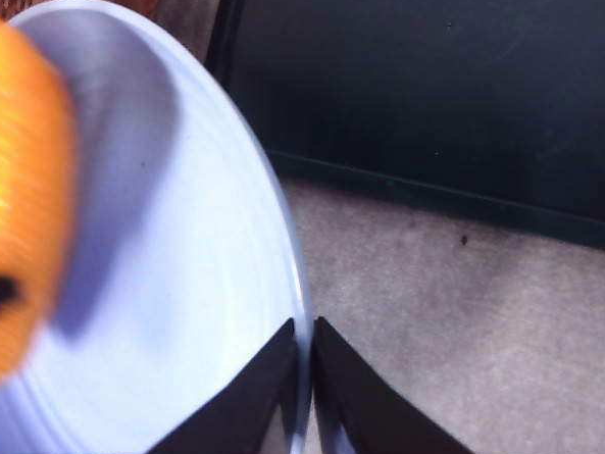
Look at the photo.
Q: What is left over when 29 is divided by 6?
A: A remainder of 5
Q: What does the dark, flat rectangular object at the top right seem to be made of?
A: It seems to be made of dark plastic or metal.
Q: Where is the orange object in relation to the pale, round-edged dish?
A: The orange object is in or over the pale dish.
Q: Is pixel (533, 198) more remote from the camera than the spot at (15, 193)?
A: Yes.
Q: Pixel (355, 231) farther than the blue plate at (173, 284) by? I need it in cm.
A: 5.8cm.
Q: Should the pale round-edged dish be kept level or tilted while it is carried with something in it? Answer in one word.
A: Level
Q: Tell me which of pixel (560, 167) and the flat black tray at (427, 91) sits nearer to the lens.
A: Pixel (560, 167).
